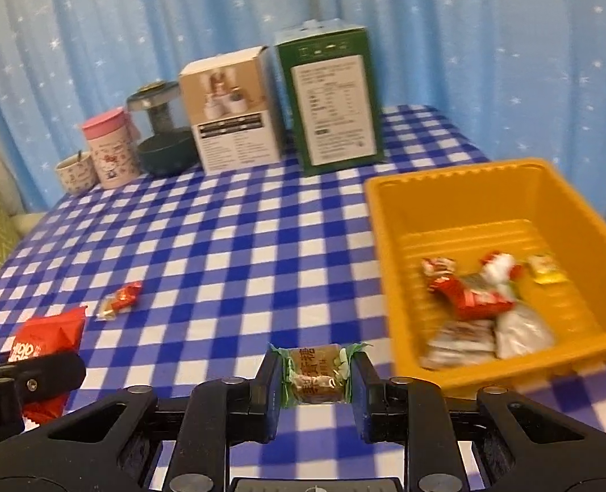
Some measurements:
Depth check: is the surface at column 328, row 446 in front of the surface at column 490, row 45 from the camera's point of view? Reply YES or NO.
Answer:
YES
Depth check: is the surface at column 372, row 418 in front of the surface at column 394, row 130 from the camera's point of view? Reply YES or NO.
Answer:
YES
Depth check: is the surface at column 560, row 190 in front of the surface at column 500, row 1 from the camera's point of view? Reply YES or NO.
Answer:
YES
